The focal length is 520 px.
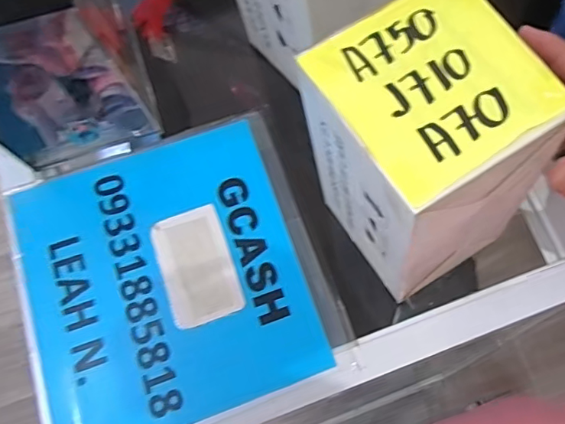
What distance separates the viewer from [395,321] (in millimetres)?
360

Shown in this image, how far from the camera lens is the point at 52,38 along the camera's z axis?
1.174 ft

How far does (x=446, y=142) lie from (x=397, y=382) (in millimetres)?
1198

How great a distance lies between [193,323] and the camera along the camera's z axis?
1.246 feet

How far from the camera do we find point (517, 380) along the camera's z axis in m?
1.25

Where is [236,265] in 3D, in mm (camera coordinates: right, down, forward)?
(-30, 41, 394)

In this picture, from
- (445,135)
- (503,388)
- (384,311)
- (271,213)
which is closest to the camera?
(445,135)

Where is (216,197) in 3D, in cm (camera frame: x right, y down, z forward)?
(-4.6, -1.0, 41.9)

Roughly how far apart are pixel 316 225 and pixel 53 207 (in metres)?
0.20

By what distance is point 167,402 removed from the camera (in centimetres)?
36.3

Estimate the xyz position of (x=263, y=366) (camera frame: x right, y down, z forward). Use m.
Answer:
(-0.011, 0.108, 0.362)

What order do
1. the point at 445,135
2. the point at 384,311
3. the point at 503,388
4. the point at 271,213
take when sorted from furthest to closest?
1. the point at 503,388
2. the point at 271,213
3. the point at 384,311
4. the point at 445,135

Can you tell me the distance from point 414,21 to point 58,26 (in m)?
0.22

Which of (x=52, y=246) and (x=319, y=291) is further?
(x=52, y=246)

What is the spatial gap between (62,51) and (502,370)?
1.27 meters

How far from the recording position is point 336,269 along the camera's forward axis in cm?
37.9

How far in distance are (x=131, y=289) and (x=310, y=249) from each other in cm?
13.1

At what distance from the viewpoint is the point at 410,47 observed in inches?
9.37

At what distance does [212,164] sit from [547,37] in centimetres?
25.9

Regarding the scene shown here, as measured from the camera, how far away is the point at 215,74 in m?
0.69

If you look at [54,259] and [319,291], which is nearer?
[319,291]

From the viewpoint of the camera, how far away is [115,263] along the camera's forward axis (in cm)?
40.7

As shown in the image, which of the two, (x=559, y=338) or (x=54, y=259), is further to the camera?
(x=559, y=338)
